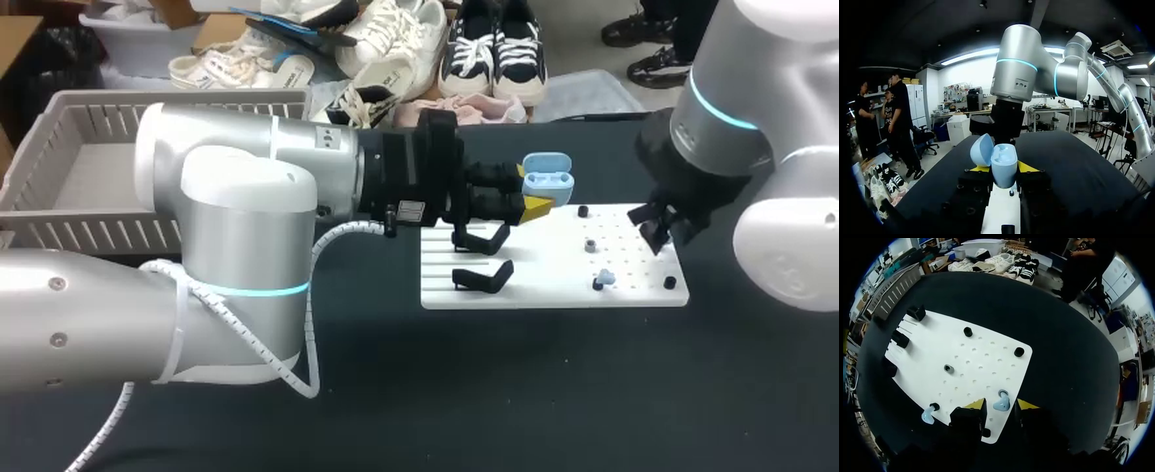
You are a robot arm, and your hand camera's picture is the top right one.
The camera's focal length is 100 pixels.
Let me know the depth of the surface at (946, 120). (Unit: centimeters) 312.8 cm
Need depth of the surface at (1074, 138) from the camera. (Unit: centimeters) 48.2 cm
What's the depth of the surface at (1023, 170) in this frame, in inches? 3.5 in
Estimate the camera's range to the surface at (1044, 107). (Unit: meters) 2.201 m
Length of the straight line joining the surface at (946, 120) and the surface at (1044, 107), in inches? 121.8 in
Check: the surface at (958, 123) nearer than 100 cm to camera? nope
